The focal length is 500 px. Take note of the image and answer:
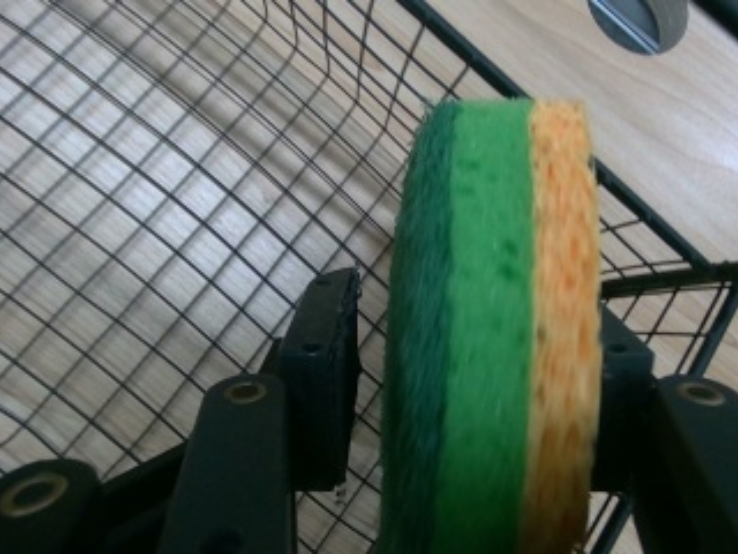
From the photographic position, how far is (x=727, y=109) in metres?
0.20

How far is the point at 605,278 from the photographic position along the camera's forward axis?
18.5cm

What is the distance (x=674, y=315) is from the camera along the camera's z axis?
0.612ft

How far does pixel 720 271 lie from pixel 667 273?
16 mm

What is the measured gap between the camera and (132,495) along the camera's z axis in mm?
64

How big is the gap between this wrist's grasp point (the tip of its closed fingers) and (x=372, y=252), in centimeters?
6.1

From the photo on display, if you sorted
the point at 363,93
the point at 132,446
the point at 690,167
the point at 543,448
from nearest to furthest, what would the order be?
the point at 543,448 < the point at 132,446 < the point at 363,93 < the point at 690,167

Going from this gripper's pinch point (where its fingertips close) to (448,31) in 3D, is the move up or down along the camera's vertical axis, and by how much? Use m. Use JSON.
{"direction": "up", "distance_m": 0.056}

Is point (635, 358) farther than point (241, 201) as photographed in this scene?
No

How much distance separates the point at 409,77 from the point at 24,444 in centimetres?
16.6

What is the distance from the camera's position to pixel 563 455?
0.197 ft

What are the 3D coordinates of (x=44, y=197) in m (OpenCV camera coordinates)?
(-0.097, -0.024, 0.155)

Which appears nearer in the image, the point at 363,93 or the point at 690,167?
the point at 363,93

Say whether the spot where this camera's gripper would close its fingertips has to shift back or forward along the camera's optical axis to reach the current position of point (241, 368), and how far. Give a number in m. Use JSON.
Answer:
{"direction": "forward", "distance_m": 0.045}

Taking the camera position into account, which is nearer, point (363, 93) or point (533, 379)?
point (533, 379)

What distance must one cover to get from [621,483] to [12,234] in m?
0.17

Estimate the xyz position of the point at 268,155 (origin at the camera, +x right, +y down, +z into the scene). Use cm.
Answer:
(-3.3, -4.0, 16.8)

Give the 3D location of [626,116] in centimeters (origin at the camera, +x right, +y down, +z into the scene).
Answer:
(10.4, -6.5, 19.5)

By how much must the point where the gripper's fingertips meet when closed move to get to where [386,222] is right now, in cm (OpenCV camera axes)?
(-0.9, -2.5, 6.0)

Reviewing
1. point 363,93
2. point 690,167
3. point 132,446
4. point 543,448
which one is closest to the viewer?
point 543,448

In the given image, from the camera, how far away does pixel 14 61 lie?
6.26 inches

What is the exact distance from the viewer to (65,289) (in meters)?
0.15

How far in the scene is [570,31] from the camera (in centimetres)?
19.6

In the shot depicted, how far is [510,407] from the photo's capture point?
0.198 feet

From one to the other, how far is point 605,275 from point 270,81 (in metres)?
0.14

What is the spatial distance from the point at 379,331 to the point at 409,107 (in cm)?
8.0
